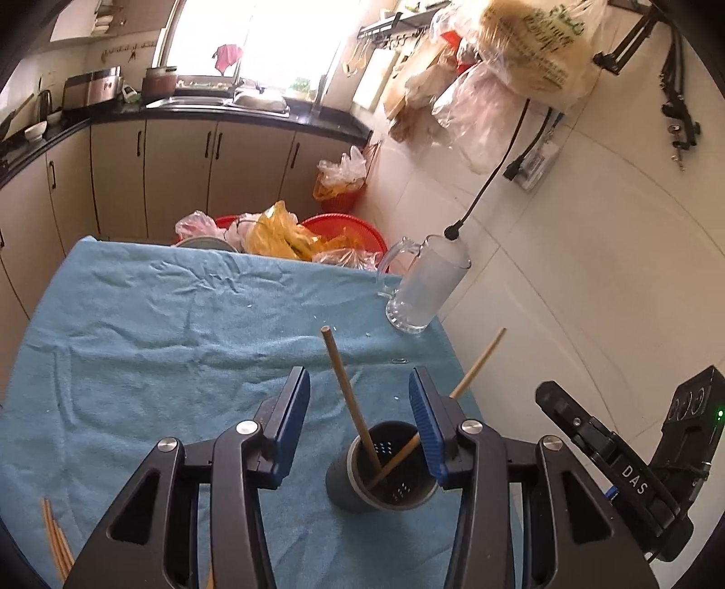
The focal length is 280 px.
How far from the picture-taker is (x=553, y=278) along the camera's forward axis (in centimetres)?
40.1

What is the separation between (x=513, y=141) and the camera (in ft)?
1.465

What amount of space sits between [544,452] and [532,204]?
0.520m

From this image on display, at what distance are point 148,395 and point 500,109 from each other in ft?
2.510

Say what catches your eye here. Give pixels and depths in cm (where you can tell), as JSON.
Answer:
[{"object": "dark holder", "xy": [345, 487], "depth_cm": 20.2}, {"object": "glass mug", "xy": [424, 288]}, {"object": "blue-clothed bench", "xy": [136, 345], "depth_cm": 26.0}]

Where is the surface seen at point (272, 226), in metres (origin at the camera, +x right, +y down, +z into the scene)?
(-0.234, -0.201, 0.697)

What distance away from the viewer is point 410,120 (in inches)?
30.51

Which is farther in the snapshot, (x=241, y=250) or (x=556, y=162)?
(x=241, y=250)

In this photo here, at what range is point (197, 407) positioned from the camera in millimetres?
252

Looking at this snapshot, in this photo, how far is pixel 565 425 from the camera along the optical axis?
0.426 ft

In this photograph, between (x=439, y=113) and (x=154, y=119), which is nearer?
(x=439, y=113)

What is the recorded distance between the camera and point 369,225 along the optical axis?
85.6 centimetres

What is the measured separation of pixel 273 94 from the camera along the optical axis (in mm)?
1091

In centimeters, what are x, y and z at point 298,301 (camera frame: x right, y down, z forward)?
(-9.4, 0.0, 42.0)

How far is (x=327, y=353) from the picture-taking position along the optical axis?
14.53 inches

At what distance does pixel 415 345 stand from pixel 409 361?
38 millimetres

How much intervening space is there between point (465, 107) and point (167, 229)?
1.468m

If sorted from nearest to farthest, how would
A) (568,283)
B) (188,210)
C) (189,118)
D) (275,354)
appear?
(275,354)
(568,283)
(189,118)
(188,210)
